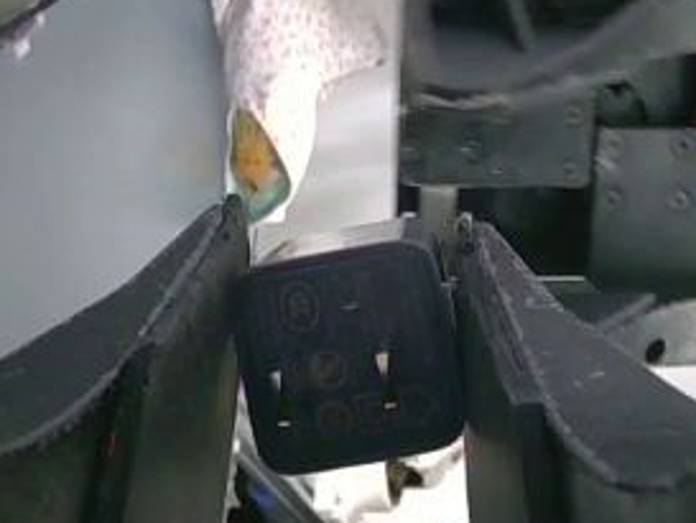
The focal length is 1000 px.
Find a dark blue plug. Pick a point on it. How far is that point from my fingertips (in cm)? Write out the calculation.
Where the fingertips would meet: at (357, 235), depth ≈ 14.9 cm
Dark blue plug: at (345, 353), depth ≈ 12.6 cm
Forward = object depth - fingertip depth = 12.6 - 14.9 = -2.3 cm
Right of the fingertips ≈ -0.1 cm
Down from the fingertips ≈ 1.2 cm
Straight-line distance = √(forward² + right² + down²) = √((-2.3)² + (-0.1)² + 1.2²) = 2.6 cm
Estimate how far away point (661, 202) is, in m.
0.26
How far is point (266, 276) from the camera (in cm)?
12.7
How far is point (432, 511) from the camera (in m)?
1.03
